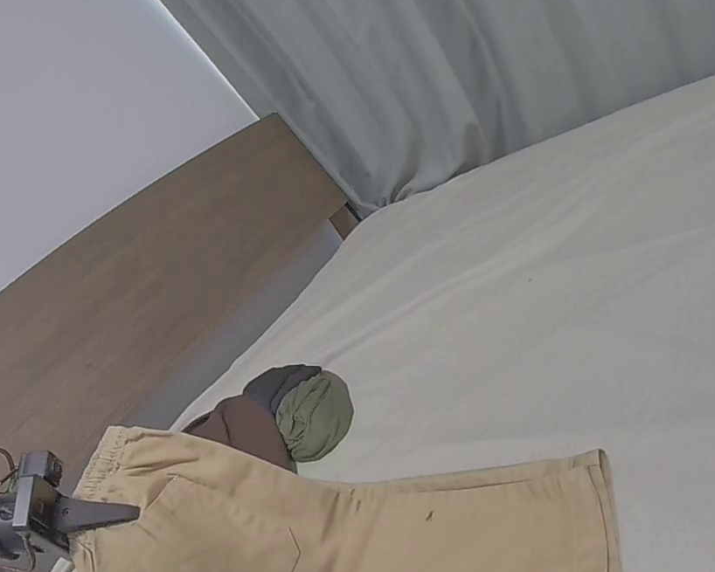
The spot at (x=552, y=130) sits 114 centimetres from the camera.
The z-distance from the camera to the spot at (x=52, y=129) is 104 centimetres.
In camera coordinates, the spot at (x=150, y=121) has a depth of 124 centimetres.
